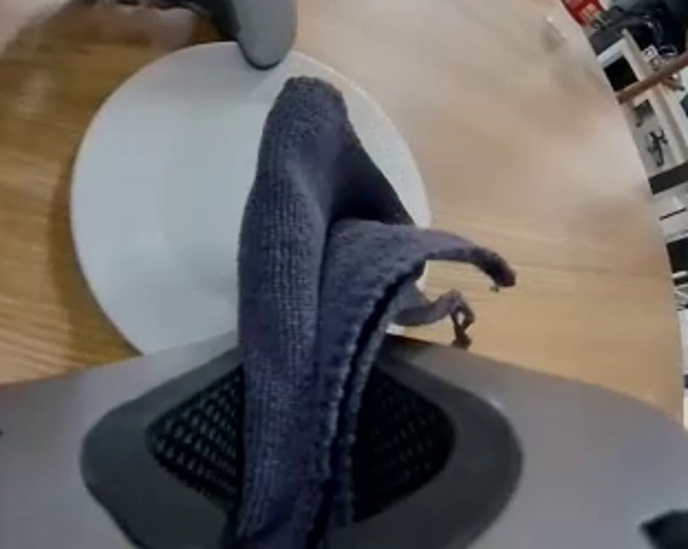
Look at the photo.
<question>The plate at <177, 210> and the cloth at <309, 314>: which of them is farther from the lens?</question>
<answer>plate</answer>
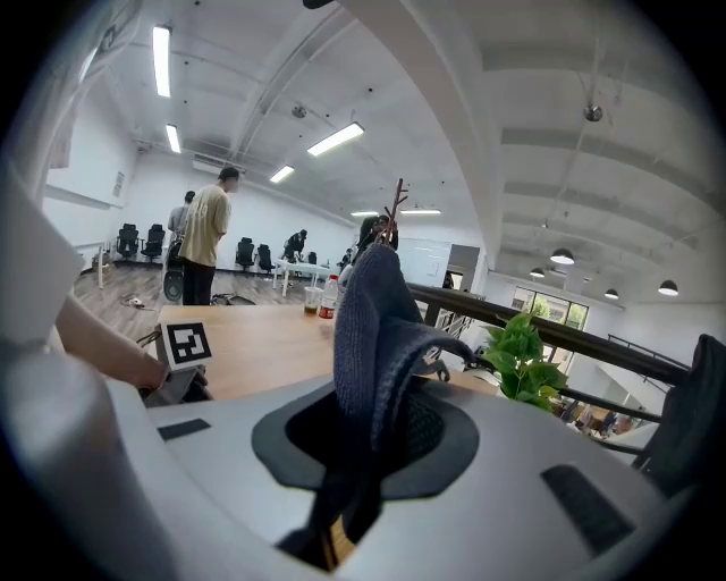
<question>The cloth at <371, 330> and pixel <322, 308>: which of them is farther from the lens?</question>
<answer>pixel <322, 308></answer>
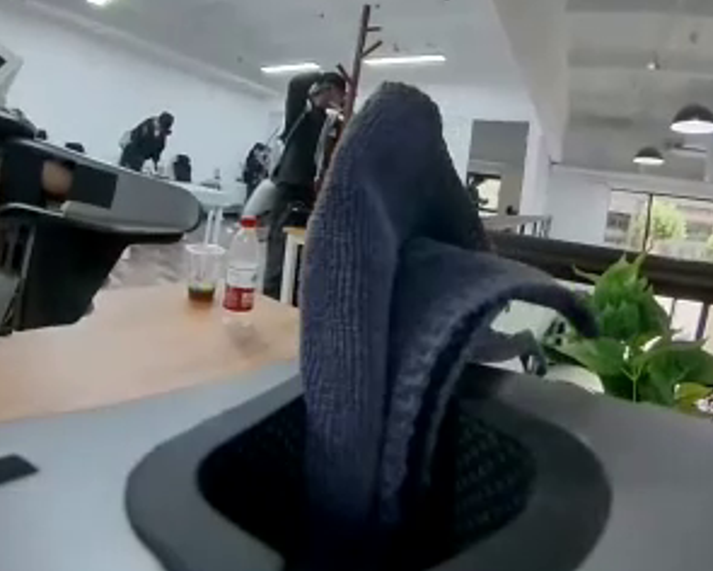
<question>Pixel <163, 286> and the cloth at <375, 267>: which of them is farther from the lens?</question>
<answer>pixel <163, 286></answer>
